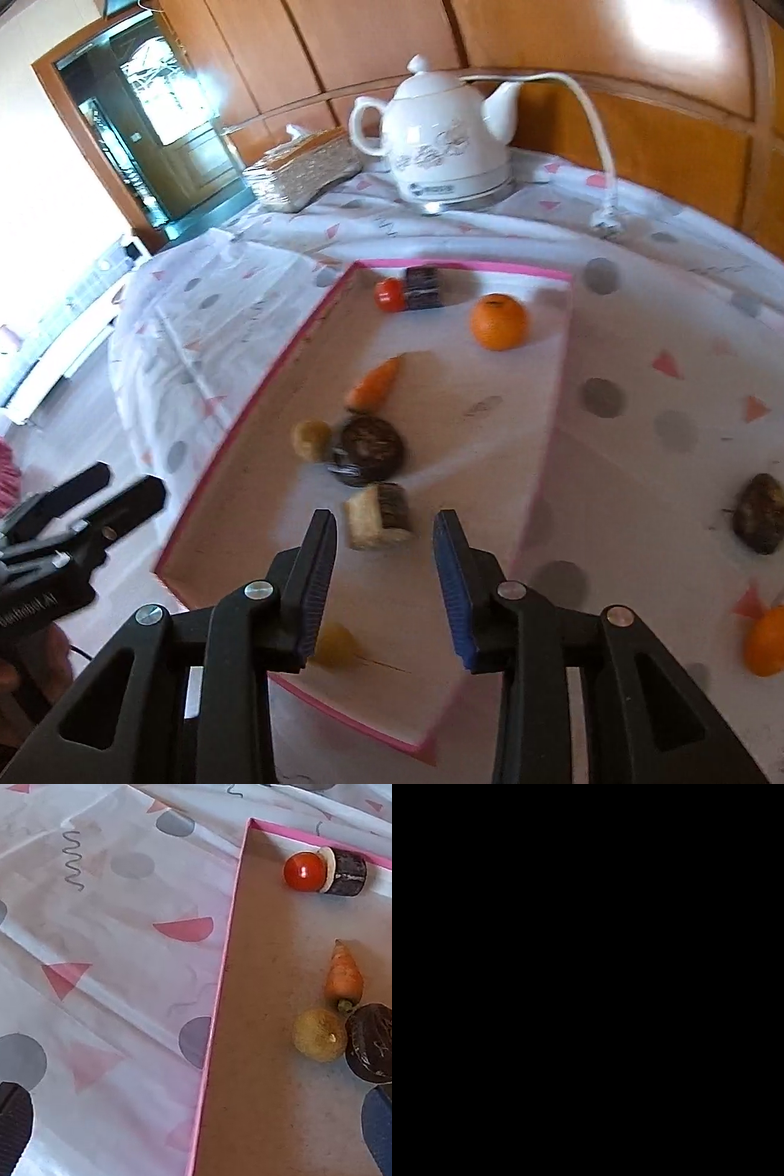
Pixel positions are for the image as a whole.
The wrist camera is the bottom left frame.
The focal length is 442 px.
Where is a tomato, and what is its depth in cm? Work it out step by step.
Pixel: (304, 871)
Edges: (282, 871), (327, 871)
Apparent size = 327 - 282 = 45 px
Real size ~ 3.1 cm
Depth = focal length * real size / apparent size = 442 * 3.1 / 45 = 30.4 cm
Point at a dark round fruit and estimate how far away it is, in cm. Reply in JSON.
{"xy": [381, 1044], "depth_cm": 20.4}
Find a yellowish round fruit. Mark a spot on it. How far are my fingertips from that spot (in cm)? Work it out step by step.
Where the fingertips would meet: at (195, 1076), depth ~ 13.1 cm
Yellowish round fruit: at (318, 1033), depth ~ 20.5 cm
Ahead = object depth - fingertip depth = 20.5 - 13.1 = 7.4 cm
Right of the fingertips ~ 5.9 cm
Down from the fingertips ~ 0.0 cm
Distance = sqrt(ahead**2 + right**2 + down**2) = sqrt(7.4**2 + 5.9**2 + 0.0**2) = 9.5 cm
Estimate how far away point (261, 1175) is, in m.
0.17
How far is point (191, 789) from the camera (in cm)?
39.0
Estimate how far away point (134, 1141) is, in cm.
17.7
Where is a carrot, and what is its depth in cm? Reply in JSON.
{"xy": [344, 973], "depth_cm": 23.9}
